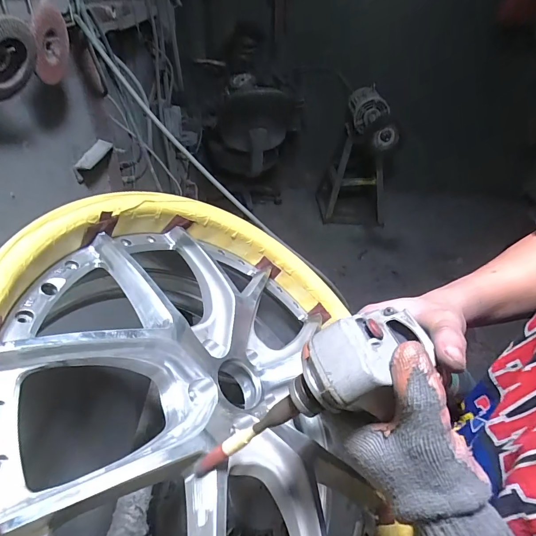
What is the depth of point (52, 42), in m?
0.482
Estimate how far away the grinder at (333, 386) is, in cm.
26.1
